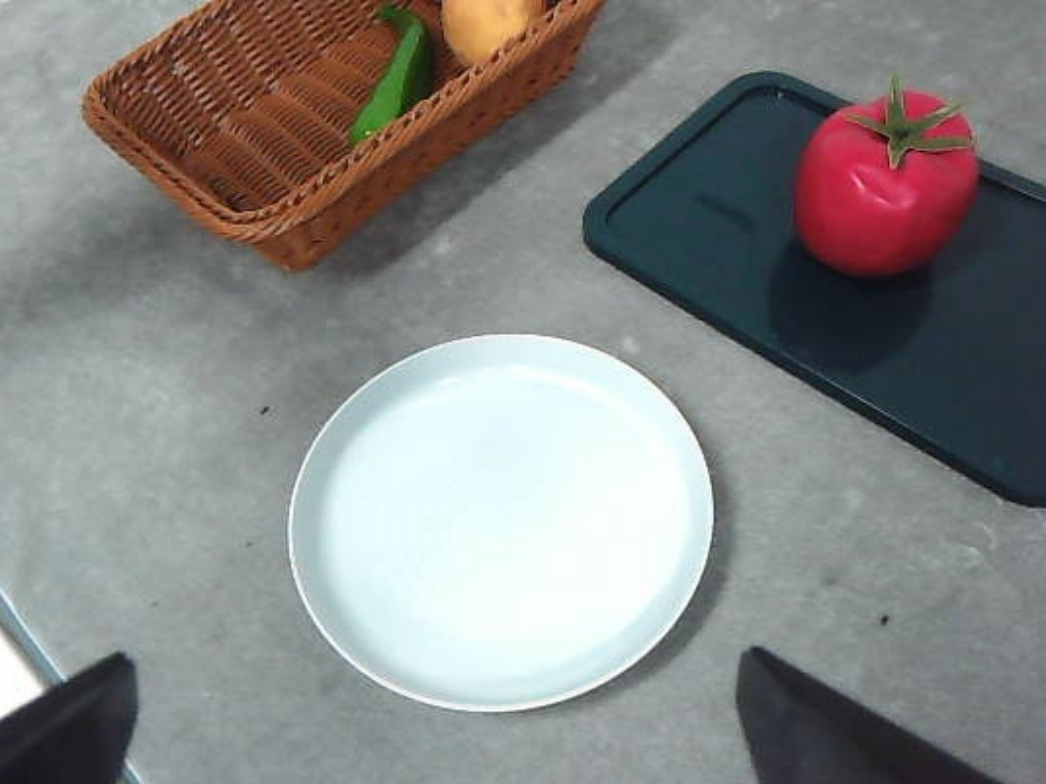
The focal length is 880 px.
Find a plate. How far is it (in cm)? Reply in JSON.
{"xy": [501, 507], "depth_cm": 40.2}
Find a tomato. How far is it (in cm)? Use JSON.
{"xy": [886, 167], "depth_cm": 38.0}
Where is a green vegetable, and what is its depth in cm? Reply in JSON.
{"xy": [405, 83], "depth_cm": 50.8}
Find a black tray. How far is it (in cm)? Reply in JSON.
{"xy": [935, 350], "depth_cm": 40.2}
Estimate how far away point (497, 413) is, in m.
0.427
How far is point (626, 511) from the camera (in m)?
0.389
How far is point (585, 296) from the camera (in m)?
0.460
